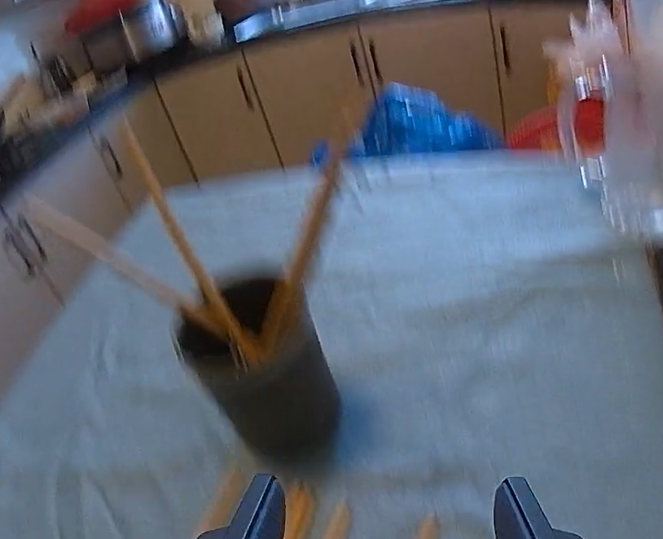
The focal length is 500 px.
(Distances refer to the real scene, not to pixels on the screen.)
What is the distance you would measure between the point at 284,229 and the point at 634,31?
0.97 meters

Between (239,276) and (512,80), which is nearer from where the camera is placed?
(239,276)

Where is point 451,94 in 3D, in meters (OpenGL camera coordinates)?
(0.333, 0.520, -1.371)

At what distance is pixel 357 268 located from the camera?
17.71 inches

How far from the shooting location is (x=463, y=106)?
54.42 inches

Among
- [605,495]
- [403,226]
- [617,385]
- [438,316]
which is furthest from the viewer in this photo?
[403,226]

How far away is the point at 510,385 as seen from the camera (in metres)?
0.31

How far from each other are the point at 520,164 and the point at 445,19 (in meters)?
0.93

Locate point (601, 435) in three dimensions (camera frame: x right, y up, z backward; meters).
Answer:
(0.163, -0.096, -0.259)

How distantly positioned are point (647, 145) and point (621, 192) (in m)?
0.06

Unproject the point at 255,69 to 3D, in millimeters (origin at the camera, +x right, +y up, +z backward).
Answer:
(-246, 629, -1472)

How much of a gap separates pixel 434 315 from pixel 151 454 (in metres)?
0.24

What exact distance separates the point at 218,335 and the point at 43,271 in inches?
42.85

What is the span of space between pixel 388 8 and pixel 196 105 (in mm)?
701

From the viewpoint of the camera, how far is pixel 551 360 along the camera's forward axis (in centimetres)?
31.4

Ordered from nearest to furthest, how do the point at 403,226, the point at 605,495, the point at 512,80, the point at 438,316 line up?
the point at 605,495 → the point at 438,316 → the point at 403,226 → the point at 512,80

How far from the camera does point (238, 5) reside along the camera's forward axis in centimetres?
163.6

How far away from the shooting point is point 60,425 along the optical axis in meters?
0.40

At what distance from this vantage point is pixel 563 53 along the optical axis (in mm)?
1018

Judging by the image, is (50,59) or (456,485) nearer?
(456,485)

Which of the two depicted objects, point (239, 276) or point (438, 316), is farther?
point (438, 316)

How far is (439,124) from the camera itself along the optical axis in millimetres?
830

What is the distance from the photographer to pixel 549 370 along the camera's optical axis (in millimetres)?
308
